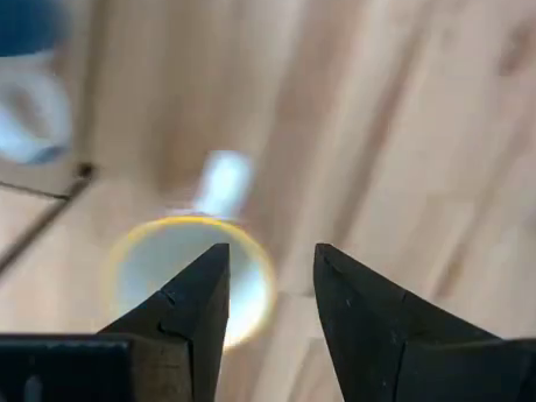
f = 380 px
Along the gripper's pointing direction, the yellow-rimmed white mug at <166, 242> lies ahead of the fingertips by 7 cm.
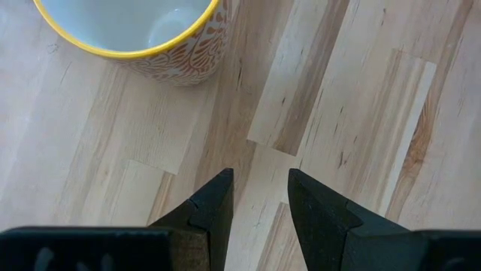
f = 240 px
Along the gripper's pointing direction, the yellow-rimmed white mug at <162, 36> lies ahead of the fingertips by 12 cm.
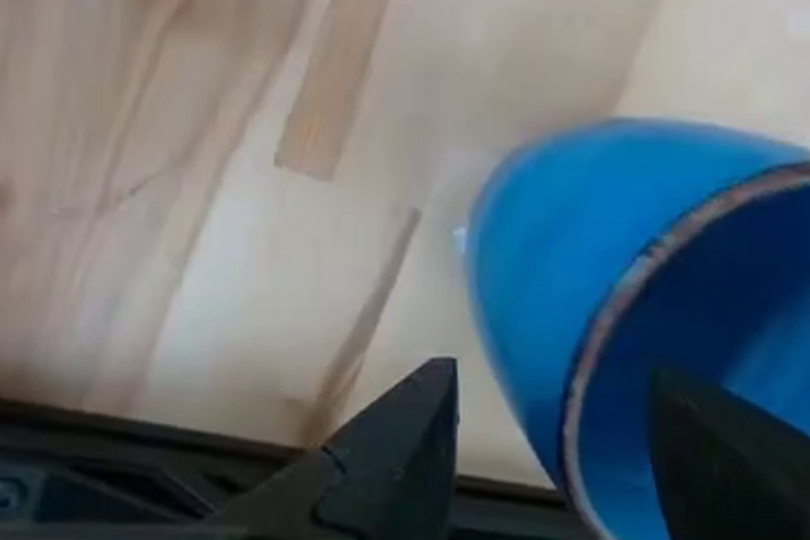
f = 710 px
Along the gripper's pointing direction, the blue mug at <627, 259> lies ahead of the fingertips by 2 cm.
